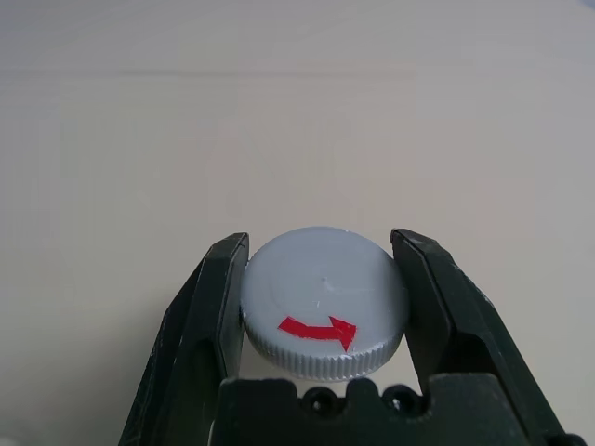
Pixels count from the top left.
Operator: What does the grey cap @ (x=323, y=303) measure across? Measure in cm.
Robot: 4.8cm.
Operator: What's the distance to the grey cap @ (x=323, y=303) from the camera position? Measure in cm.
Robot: 10.1cm.
